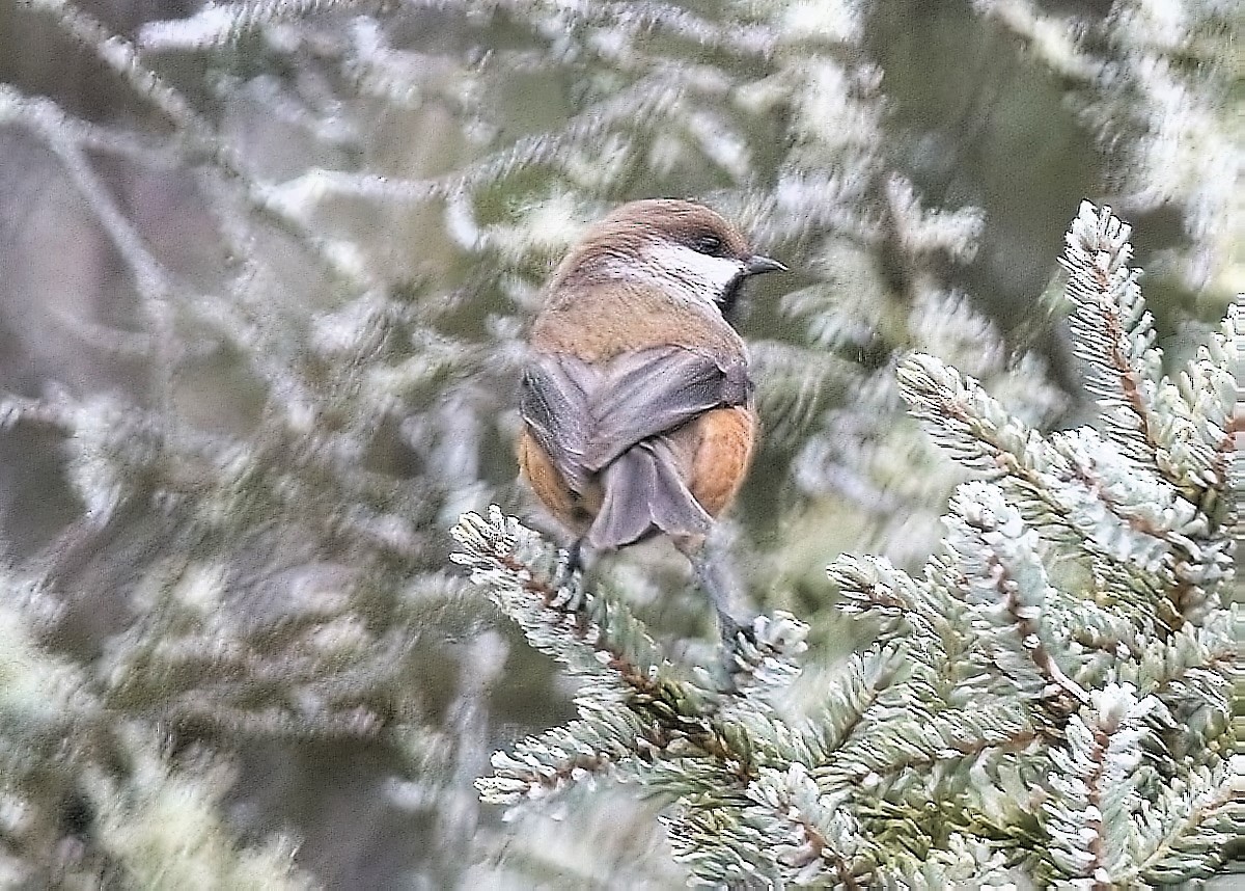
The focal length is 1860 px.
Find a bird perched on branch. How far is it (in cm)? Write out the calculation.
Position in the image: (641, 382)
Opposite edges: (630, 543), (660, 199)
Apparent size = √((660 - 630)² + (543 - 199)²) = 345 px
Physical size ≈ 6.2 cm
Distance from the camera = focal length × physical size / apparent size = 1860 × 6.2 / 345 = 33.4 cm
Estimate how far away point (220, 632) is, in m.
0.426
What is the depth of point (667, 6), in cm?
43.4
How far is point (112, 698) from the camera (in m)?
0.418
